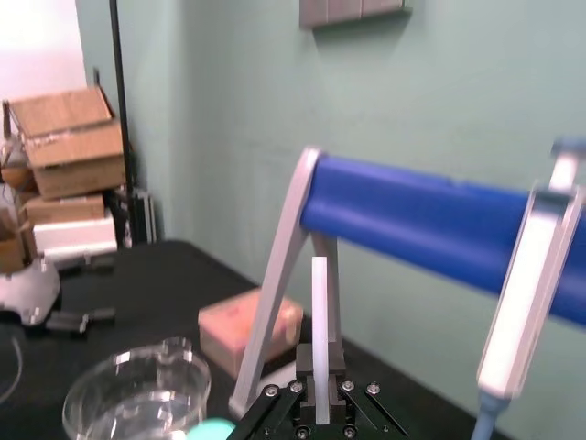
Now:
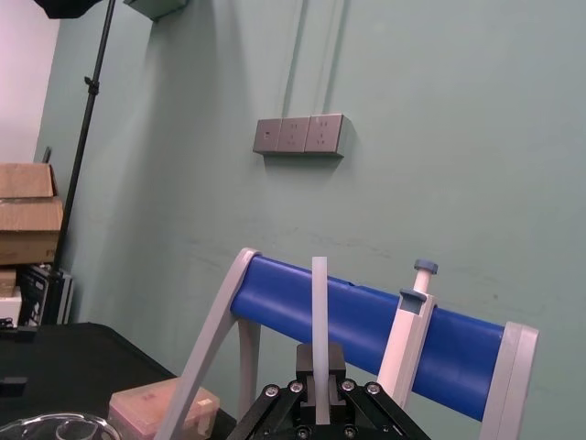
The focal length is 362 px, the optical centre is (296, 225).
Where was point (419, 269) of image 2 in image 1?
[562, 154]
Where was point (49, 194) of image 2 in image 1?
[108, 117]
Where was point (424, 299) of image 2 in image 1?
[570, 201]
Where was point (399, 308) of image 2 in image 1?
[530, 215]
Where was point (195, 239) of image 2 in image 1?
[253, 142]
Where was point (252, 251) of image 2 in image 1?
[315, 151]
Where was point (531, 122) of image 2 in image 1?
out of view
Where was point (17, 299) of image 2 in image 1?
[110, 220]
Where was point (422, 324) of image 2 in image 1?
[567, 234]
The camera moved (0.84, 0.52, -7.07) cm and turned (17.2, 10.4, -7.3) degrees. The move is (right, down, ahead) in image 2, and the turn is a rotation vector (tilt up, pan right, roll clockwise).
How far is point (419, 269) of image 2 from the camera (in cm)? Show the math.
Same point in image 1: (562, 154)
Lens distortion: small
Without the rotation = (562, 154) rotated by (-17.2, -10.4, 7.3) degrees = (471, 292)
Shift in x = 471 - 419 = 52 px
Pixels from centre = 471 - 296 = 175 px
Depth = (focal length * move right - pixels from centre * move ahead) / shift = (362 * 0.84 - 175 * (-7.07)) / 52 = (304.08 - (-1237.25)) / 52 = 1541.33 / 52 = 29.6 cm
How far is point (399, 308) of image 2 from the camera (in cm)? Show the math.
Same point in image 1: (530, 215)
Lens distortion: small
Without the rotation = (530, 215) rotated by (-17.2, -10.4, 7.3) degrees = (447, 347)
Shift in x = 447 - 399 = 48 px
Pixels from centre = 447 - 296 = 151 px
Depth = (focal length * move right - pixels from centre * move ahead) / shift = (362 * 0.84 - 151 * (-7.07)) / 48 = (304.08 - (-1067.57)) / 48 = 1371.65 / 48 = 28.6 cm
